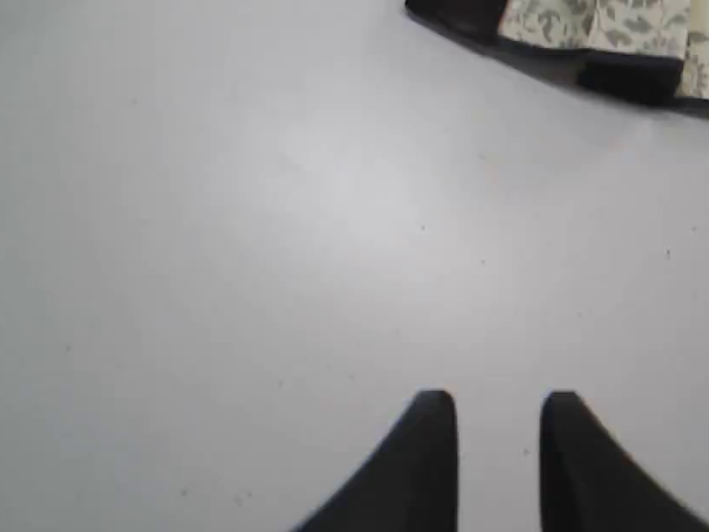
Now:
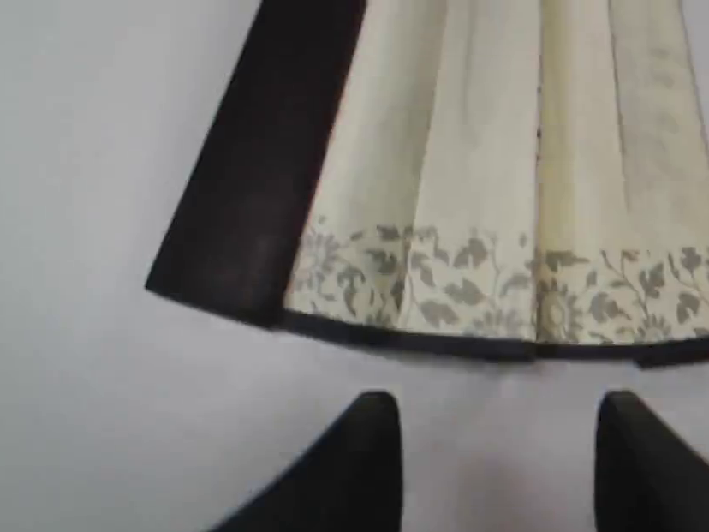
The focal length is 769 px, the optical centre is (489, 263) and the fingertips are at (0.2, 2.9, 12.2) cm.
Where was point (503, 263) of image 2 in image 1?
[668, 6]
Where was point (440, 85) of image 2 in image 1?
out of view
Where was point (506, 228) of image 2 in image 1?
out of view
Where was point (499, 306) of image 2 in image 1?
[663, 35]
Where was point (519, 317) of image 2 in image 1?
[677, 43]
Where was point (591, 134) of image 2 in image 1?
out of view
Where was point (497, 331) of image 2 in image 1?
[661, 51]
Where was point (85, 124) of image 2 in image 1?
out of view
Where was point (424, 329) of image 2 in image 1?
[606, 48]
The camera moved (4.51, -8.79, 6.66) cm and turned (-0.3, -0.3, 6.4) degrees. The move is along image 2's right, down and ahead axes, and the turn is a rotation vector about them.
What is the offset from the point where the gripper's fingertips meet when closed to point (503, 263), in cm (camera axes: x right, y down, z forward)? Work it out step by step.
Match in image 1: (668, 6)
Lens distortion: small
Corrected for the turn = (668, 6) rotated by (0.3, 0.3, -6.4) degrees = (642, -17)
Disparity in y = -17 − 263 = -280 px
Pixels from centre = -17 − 263 = -280 px
Depth = (focal length × move down − pixels from centre × move ahead) / disparity = (769 × (-8.79) − (-280) × 6.66) / (-280) = (-6759.51 − (-1864.8)) / (-280) = -4894.71 / (-280) = 17.5 cm
Right of the camera = (x − centre x) × depth / focal length = (503 − 489) × 17.5 / 769 = 0.3 cm
Down from the camera = (y − centre y) × depth / focal length = (263 − 263) × 17.5 / 769 = 0.0 cm
From the fingertips = (right, down, depth) − fingertips = (0.3, 0.0, 17.5) − (0.2, 2.9, 12.2) = (0.1, -2.9, 5.3) cm
Would the fingertips close on that exact spot? no
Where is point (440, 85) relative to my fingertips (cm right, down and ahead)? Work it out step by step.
Match in image 1: out of view, so can't triangulate
Depth by eye ≈ 20.6 cm
Right of the camera = (x − centre x) × depth / focal length = (440 − 489) × 20.6 / 769 = -1.3 cm
Down from the camera = (y − centre y) × depth / focal length = (85 − 263) × 20.6 / 769 = -4.8 cm
From the fingertips = (right, down, depth) − fingertips = (-1.3, -4.8, 20.6) − (0.2, 2.9, 12.2) = (-1.5, -7.7, 8.4) cm
Would the fingertips close on that exact spot? no
